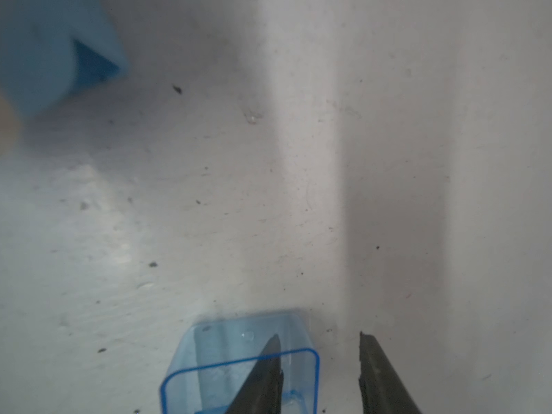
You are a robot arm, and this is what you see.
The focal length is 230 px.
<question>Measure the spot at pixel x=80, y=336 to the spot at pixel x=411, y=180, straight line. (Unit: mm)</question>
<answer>153</answer>
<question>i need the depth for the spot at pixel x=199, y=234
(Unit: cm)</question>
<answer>9.4</answer>
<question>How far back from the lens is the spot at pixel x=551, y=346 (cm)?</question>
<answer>17.9</answer>
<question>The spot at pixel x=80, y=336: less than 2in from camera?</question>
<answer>No</answer>
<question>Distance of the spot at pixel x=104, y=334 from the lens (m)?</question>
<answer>0.095</answer>
